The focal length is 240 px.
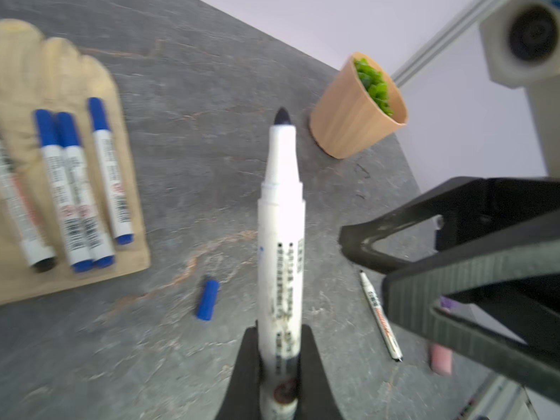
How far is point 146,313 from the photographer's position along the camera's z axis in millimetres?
206

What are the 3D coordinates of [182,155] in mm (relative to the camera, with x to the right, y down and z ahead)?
(-116, -60, 281)

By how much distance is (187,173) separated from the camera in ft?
0.908

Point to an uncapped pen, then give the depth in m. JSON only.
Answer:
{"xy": [281, 225], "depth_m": 0.063}

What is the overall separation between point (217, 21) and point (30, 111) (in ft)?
1.090

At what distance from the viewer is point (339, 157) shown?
45.1 cm

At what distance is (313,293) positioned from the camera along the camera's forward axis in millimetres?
316

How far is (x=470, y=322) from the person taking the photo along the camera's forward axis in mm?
83

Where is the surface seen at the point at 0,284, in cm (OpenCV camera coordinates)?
(-19.3, 4.8, 15.9)

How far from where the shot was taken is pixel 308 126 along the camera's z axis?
0.451 meters

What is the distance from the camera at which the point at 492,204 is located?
12.9 cm

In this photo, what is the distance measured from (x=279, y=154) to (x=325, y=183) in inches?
14.30

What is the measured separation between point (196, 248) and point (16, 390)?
0.487 feet

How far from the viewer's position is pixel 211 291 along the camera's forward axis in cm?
23.3

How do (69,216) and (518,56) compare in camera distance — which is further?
(69,216)

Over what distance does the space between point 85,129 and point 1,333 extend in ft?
0.534

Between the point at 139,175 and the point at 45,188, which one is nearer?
the point at 45,188
